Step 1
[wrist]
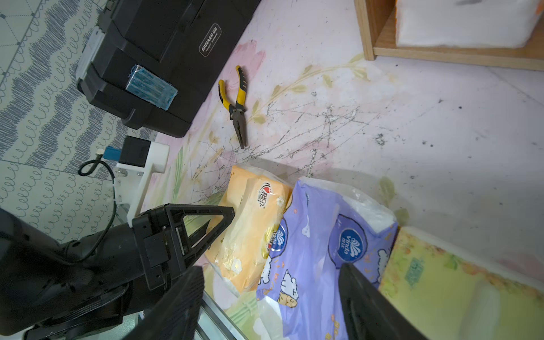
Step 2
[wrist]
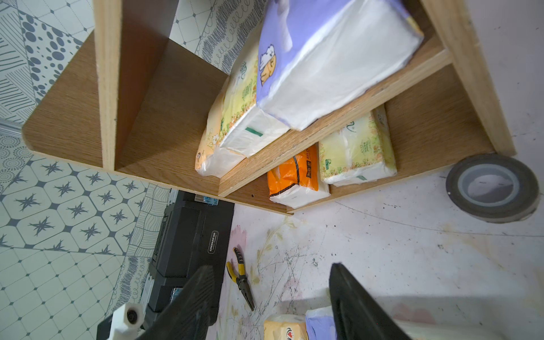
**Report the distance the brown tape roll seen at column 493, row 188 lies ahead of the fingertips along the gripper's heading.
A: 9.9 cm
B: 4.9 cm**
A: 9.9 cm

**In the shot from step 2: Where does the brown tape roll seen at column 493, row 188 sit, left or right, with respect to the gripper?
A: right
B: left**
A: right

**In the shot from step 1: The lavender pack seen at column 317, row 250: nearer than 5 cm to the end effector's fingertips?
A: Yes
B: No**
B: No

